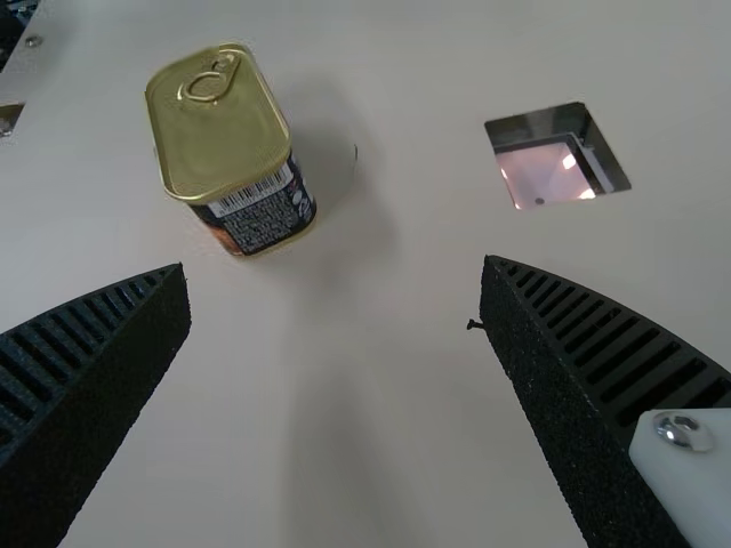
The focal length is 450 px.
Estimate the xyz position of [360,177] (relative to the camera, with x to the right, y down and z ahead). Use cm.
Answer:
(-0.3, -4.7, 22.1)

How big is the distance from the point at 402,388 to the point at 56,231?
0.224 meters

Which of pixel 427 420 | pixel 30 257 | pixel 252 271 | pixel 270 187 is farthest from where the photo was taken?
pixel 30 257

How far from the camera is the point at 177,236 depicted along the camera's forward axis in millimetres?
232

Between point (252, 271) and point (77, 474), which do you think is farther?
point (252, 271)

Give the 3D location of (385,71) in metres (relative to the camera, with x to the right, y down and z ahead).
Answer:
(0.011, -0.119, 0.262)

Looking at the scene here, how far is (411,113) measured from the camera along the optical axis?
23.8 centimetres

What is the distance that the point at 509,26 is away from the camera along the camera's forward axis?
0.258 metres

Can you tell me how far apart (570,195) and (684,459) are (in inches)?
6.02

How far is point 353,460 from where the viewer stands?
156mm

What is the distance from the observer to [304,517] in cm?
15.1

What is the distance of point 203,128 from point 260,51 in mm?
135

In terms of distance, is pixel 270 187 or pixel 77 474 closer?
pixel 77 474

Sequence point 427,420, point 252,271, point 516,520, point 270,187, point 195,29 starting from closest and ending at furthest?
point 516,520, point 427,420, point 270,187, point 252,271, point 195,29

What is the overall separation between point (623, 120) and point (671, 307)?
0.310ft

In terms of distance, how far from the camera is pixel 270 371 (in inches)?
7.10

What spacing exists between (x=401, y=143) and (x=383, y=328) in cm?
10.2

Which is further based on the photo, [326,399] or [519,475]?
[326,399]

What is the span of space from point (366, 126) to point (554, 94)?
0.096 metres

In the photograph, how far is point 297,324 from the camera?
0.188 metres

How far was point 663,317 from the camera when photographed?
0.156m

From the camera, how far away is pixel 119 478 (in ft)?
0.568

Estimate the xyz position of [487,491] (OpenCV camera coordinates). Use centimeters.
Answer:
(3.8, 6.8, 14.0)
